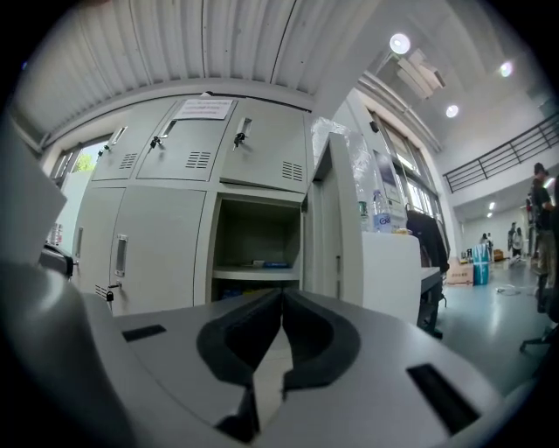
How far is the spot at pixel [249, 183] from me, looking through this camera? A rough figure will do. Answer: About 0.35 m.
How far is the spot at pixel [199, 165] from me, looking through this camera? A rough figure will do. Answer: About 0.34 m.
How far is the spot at pixel [222, 136] from me, looking through this camera? A rough figure will do. Answer: About 0.37 m.
How far is the spot at pixel [386, 238] from me, looking through this camera? A rough figure will do. Answer: About 0.37 m.
How far is the spot at pixel [226, 133] from me, looking through this camera? A rough figure will do. Answer: About 0.38 m.
How far is the spot at pixel [347, 129] from me, looking through this camera? A rough figure will do. Answer: About 0.66 m.
